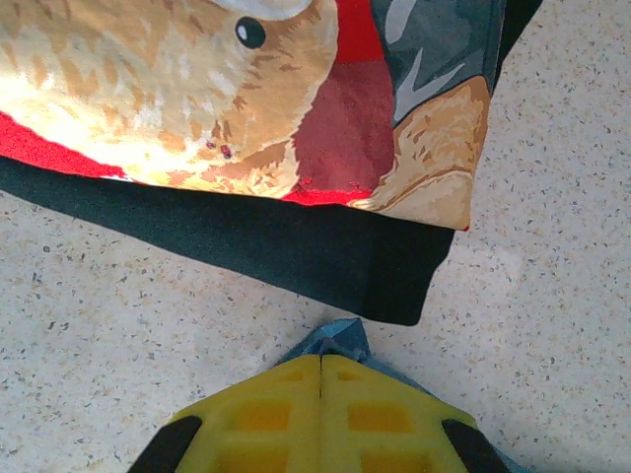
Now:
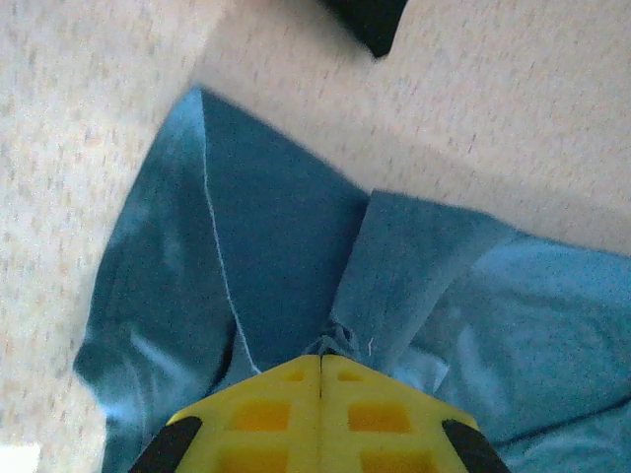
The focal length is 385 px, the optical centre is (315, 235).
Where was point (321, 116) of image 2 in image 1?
hidden
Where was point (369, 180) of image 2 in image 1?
hidden
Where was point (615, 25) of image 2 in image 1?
out of view
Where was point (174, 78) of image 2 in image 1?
[175, 381]
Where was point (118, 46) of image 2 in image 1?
[119, 362]
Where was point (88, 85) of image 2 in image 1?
[90, 408]
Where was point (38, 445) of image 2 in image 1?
out of view
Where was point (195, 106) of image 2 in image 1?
hidden
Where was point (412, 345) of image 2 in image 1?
out of view
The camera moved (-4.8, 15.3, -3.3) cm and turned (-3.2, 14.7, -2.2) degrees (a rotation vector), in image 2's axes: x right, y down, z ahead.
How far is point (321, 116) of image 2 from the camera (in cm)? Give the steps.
Match in image 1: hidden, so can't triangulate
Depth: about 25.7 cm
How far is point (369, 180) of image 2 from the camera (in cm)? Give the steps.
Match in image 1: hidden, so can't triangulate
Depth: about 27.4 cm
